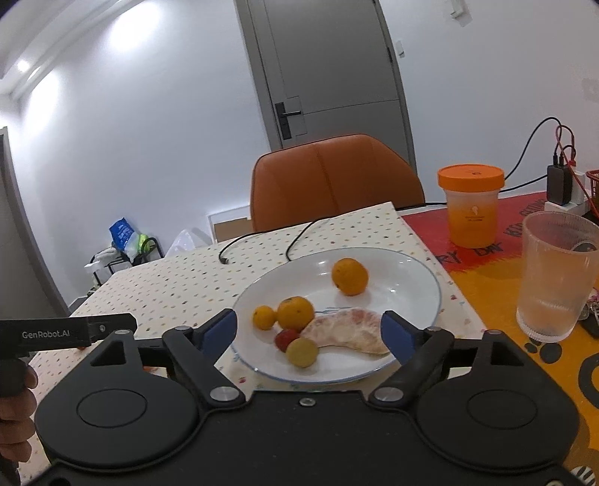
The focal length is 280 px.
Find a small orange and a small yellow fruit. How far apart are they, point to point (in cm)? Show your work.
Small orange: at (350, 276), depth ≈ 30.0 cm
Small yellow fruit: at (265, 317), depth ≈ 27.4 cm
Difference in the image plane ≈ 9.8 cm
Depth difference = 30.0 - 27.4 = 2.6 cm
Straight-line distance = √(difference in the image plane² + depth difference²) = √(9.8² + 2.6²) = 10.1 cm
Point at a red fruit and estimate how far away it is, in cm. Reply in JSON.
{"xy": [285, 336], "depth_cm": 24.7}
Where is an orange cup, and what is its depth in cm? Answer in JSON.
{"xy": [471, 186], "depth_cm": 31.1}
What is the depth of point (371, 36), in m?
1.348
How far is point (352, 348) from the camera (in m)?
0.235
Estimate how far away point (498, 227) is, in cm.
38.9
